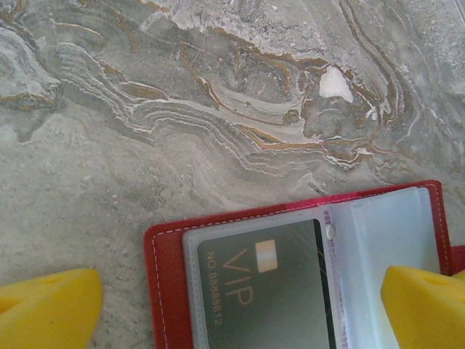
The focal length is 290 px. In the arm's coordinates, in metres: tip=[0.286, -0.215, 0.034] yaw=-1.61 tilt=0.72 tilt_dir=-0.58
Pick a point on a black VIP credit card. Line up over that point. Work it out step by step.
Black VIP credit card: pixel (264, 281)
Going straight down, the gripper lands at: (228, 276)
Offset right in the image ≈ 0.015 m
Offset up in the image ≈ -0.002 m
Image right, in the arm's axes = (cos(yaw), sin(yaw)) = (cos(-1.61), sin(-1.61)) = (-0.039, -0.999)
Image up, in the arm's axes = (-sin(yaw), cos(yaw)) = (0.999, -0.039)
Move = offset right * image right + offset up * image up = 0.015 * (-0.039, -0.999) + (-0.002) * (0.999, -0.039) = (-0.003, -0.015) m
New position = tip + move = (0.286, -0.215) + (-0.003, -0.015) = (0.283, -0.230) m
Distance to move = sqrt((-0.003)^2 + (-0.015)^2) = 0.015 m
Already lined up (within 0.02 m)? 0.015 < 0.02, so yes
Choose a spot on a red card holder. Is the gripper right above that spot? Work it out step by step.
Red card holder: pixel (163, 238)
Going straight down, the gripper lands at: (228, 276)
Offset right in the image ≈ -0.023 m
Offset up in the image ≈ 0.014 m
Image right, in the arm's axes = (cos(yaw), sin(yaw)) = (cos(-1.61), sin(-1.61)) = (-0.039, -0.999)
Image up, in the arm's axes = (-sin(yaw), cos(yaw)) = (0.999, -0.039)
Move = offset right * image right + offset up * image up = -0.023 * (-0.039, -0.999) + 0.014 * (0.999, -0.039) = (0.015, 0.022) m
New position = tip + move = (0.286, -0.215) + (0.015, 0.022) = (0.301, -0.193) m
Distance to move = sqrt(0.015^2 + 0.022^2) = 0.027 m
Lined up (within 0.02 m)? 0.027 >= 0.02, so no
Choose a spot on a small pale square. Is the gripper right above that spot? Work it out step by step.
Small pale square: pixel (265, 249)
Going straight down, the gripper lands at: (228, 276)
Offset right in the image ≈ 0.016 m
Offset up in the image ≈ 0.010 m
Image right, in the arm's axes = (cos(yaw), sin(yaw)) = (cos(-1.61), sin(-1.61)) = (-0.039, -0.999)
Image up, in the arm's axes = (-sin(yaw), cos(yaw)) = (0.999, -0.039)
Move = offset right * image right + offset up * image up = 0.016 * (-0.039, -0.999) + 0.010 * (0.999, -0.039) = (0.009, -0.016) m
New position = tip + move = (0.286, -0.215) + (0.009, -0.016) = (0.295, -0.231) m
Distance to move = sqrt(0.009^2 + (-0.016)^2) = 0.018 m
Lined up (within 0.02 m)? 0.018 < 0.02, so yes
